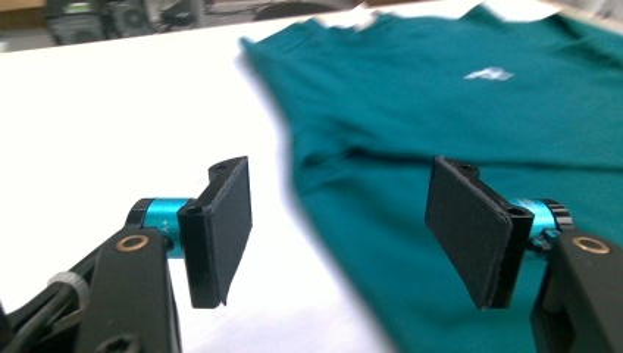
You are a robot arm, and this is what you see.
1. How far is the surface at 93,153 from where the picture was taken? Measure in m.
0.208 m
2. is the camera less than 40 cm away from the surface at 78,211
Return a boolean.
true
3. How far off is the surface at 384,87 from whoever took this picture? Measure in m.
0.284 m
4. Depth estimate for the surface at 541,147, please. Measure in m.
0.234 m
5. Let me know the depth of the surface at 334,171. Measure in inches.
7.8 in
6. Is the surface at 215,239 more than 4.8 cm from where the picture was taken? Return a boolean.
true
